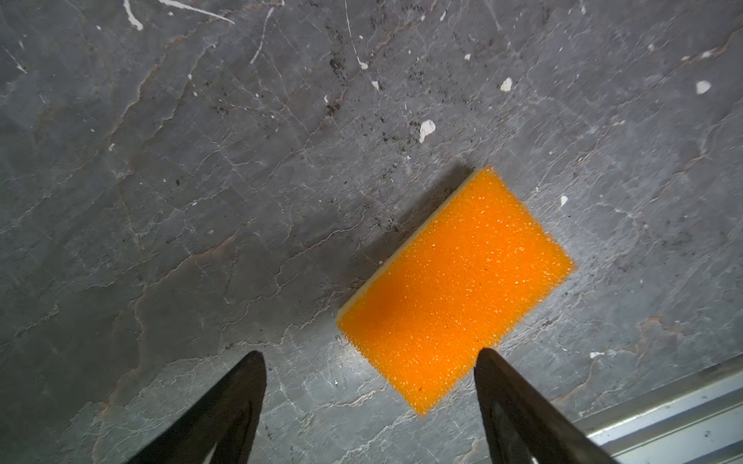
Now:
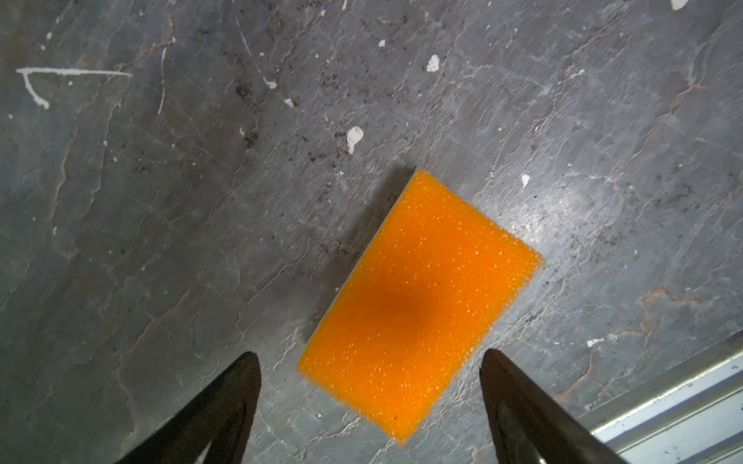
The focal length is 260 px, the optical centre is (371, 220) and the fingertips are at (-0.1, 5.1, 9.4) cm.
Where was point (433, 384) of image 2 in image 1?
[461, 362]
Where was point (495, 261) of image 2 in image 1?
[536, 260]
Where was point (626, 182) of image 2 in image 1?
[643, 221]
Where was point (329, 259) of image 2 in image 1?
[380, 233]
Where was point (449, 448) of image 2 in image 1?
[452, 434]
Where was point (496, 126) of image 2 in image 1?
[548, 150]
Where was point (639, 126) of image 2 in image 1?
[660, 177]
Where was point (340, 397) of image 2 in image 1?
[372, 360]
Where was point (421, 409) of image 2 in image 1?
[445, 385]
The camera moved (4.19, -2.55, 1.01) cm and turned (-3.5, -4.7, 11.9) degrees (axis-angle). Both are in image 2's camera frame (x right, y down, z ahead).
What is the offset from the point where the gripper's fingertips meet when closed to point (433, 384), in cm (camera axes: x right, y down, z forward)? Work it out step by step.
Match in image 1: (461, 362)
Lens distortion: small
Without the rotation = (461, 362) rotated by (3.5, 4.7, -11.9) degrees = (509, 323)
Parallax in x = 509 - 433 = 76 px
Pixels from centre = 509 - 371 = 138 px
Depth = (focal length * move right - pixels from centre * move ahead) / parallax = (260 * 4.19 - 138 * 1.01) / 76 = (1089.4 - 139.38) / 76 = 950.02 / 76 = 12.5 cm
Right of the camera: about 3.0 cm
Down from the camera: about 7.4 cm
From the fingertips = (right, down, depth) - fingertips = (3.0, 7.4, 12.5) - (-0.1, 5.1, 9.4) = (3.1, 2.3, 3.1) cm
Between the fingers? no
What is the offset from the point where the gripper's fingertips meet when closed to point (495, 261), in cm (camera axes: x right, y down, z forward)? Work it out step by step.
Match in image 1: (536, 260)
Lens distortion: small
Without the rotation = (536, 260) rotated by (3.5, 4.7, -11.9) degrees = (570, 207)
Parallax in x = 570 - 495 = 75 px
Pixels from centre = 570 - 371 = 199 px
Depth = (focal length * move right - pixels from centre * move ahead) / parallax = (260 * 4.19 - 199 * 1.01) / 75 = (1089.4 - 200.99) / 75 = 888.41 / 75 = 11.8 cm
Right of the camera = (x - centre x) * depth / focal length = (495 - 371) * 11.8 / 260 = 5.6 cm
Down from the camera = (y - centre y) * depth / focal length = (261 - 220) * 11.8 / 260 = 1.9 cm
From the fingertips = (right, down, depth) - fingertips = (5.6, 1.9, 11.8) - (-0.1, 5.1, 9.4) = (5.7, -3.2, 2.4) cm
Between the fingers? no
